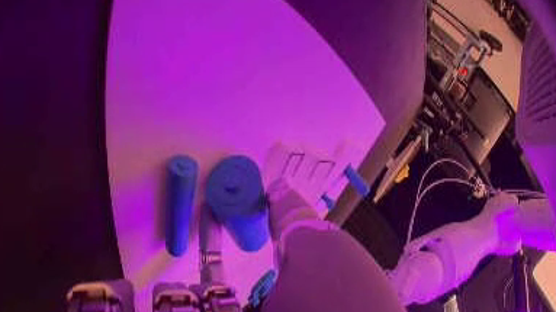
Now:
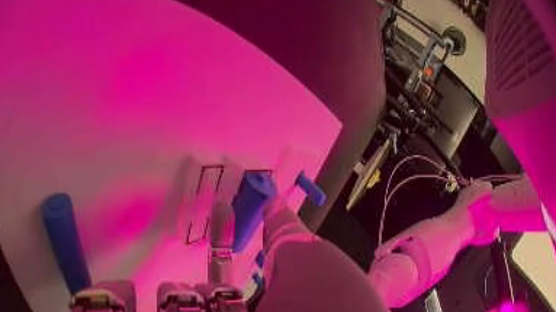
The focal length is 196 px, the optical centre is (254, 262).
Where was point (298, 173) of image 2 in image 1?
[346, 165]
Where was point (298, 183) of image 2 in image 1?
[345, 174]
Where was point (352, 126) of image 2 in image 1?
[392, 124]
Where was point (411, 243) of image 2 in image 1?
[439, 243]
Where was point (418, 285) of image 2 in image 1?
[443, 285]
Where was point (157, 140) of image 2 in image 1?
[258, 121]
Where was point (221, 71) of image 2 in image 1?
[311, 71]
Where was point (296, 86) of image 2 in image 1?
[358, 88]
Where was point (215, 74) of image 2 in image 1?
[307, 73]
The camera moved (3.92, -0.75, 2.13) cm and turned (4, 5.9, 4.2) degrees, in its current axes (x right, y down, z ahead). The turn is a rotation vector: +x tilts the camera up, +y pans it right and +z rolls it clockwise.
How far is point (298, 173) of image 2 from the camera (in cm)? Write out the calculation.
Same point in image 1: (346, 165)
Lens distortion: too large to triangulate
Estimated depth ≈ 26.0 cm
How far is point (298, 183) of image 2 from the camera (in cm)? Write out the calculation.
Same point in image 1: (345, 174)
Lens distortion: too large to triangulate
Estimated depth ≈ 25.1 cm
